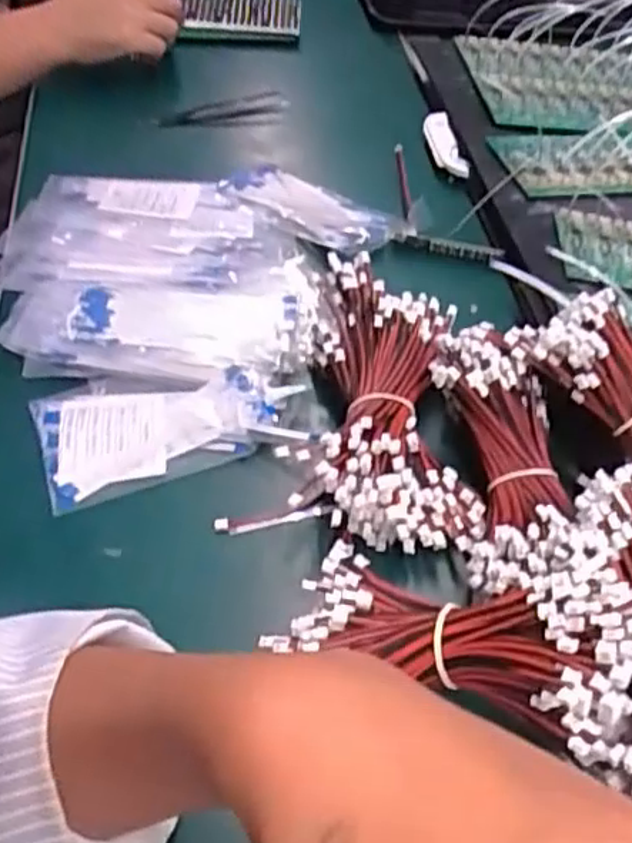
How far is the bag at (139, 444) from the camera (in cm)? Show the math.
Edges: (44, 471), (273, 399)
Real span ≈ 13.9 cm
Span in the image = √((273 - 44)² + (471 - 399)²) = 240 px
Focal length ≈ 800 px
Distance = focal length · real span / span in the image = 800 · 13.9 / 240 = 46.3 cm
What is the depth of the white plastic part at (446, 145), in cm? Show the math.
Edges: (430, 112), (459, 179)
Real span ≈ 6.2 cm
Span in the image = √((459 - 430)² + (179 - 112)²) = 73 px
Distance = focal length · real span / span in the image = 800 · 6.2 / 73 = 67.9 cm
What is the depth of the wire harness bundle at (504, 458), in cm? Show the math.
Edges: (456, 330), (503, 591)
Real span ≈ 14.4 cm
Span in the image = √((503 - 456)² + (591 - 330)²) = 265 px
Distance = focal length · real span / span in the image = 800 · 14.4 / 265 = 43.5 cm
